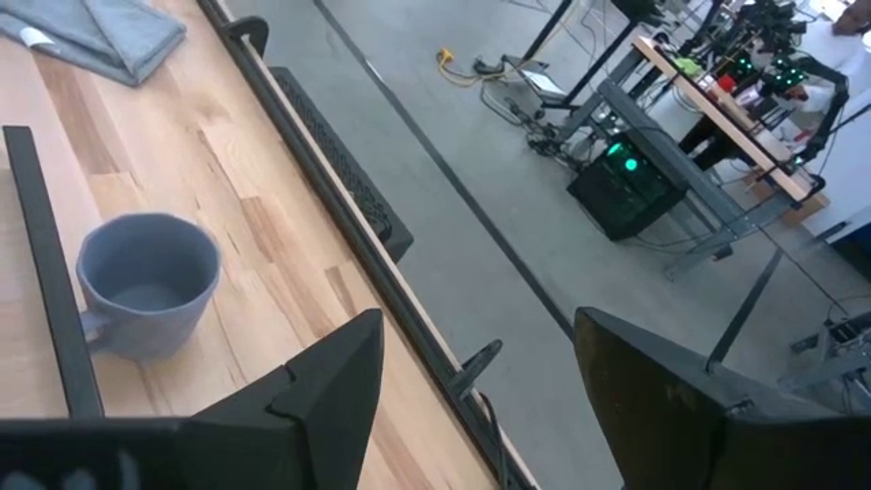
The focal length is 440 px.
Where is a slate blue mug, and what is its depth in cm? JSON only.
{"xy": [150, 257], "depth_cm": 35.7}
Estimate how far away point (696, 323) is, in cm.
255.7
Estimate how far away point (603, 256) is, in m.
2.485
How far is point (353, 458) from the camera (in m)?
0.081
